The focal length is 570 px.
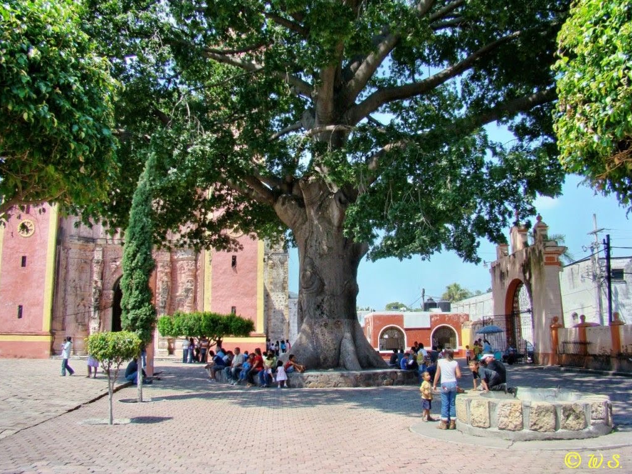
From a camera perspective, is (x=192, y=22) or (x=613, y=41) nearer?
(x=613, y=41)

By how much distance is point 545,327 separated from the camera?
21807mm

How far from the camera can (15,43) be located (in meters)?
6.14

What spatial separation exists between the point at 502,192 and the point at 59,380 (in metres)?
14.0

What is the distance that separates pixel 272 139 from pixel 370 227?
4.93 metres

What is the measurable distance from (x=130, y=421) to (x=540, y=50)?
43.0 feet

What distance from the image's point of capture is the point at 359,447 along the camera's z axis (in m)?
7.61

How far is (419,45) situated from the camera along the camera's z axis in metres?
13.7

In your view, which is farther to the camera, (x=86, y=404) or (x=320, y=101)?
(x=320, y=101)

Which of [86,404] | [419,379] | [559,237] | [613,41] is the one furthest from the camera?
[559,237]

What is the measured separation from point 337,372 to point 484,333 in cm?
1137

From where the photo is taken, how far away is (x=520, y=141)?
17293mm

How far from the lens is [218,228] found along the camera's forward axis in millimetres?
21315

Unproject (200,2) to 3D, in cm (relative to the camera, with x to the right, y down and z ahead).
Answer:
(-284, -579, 1401)

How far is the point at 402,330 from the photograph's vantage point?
4387 cm

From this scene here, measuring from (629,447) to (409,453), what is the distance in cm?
272

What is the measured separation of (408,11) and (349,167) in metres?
3.78

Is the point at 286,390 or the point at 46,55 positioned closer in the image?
the point at 46,55

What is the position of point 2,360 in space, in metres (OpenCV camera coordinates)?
(-15.51, 6.13, 28.09)

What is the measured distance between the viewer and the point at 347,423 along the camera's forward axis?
31.3ft

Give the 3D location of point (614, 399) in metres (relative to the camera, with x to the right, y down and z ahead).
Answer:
(6.15, 3.34, 11.68)

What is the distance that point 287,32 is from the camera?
49.8 feet

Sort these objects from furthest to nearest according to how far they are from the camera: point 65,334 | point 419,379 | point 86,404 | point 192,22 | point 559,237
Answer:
point 559,237
point 65,334
point 419,379
point 192,22
point 86,404
